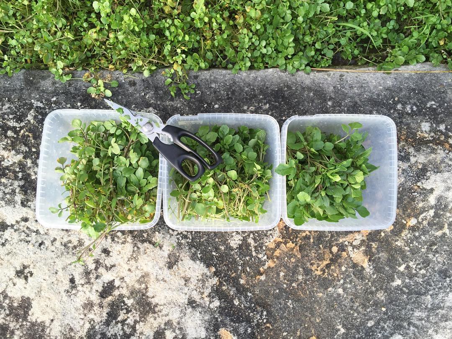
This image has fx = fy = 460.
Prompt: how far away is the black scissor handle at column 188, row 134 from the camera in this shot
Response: 716 millimetres

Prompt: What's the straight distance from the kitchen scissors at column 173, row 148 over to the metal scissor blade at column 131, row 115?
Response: 85 millimetres

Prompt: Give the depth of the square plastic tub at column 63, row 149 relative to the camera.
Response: 789 millimetres

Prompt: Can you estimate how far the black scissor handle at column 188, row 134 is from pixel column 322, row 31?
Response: 296 millimetres

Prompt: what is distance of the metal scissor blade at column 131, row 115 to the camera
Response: 720 millimetres

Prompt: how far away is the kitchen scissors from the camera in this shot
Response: 714 millimetres

